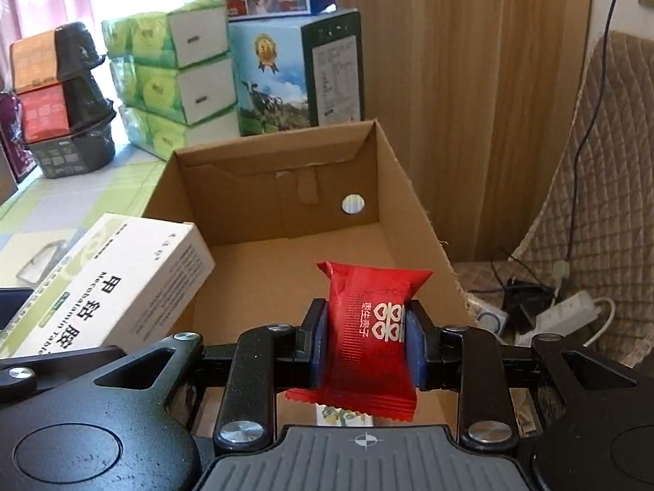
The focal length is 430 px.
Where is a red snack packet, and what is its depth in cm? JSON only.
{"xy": [364, 377], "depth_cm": 12.6}
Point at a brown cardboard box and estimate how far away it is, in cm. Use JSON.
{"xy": [260, 198], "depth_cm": 43.7}
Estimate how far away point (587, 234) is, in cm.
69.2
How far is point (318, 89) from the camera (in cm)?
56.1
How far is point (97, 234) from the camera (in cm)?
17.4
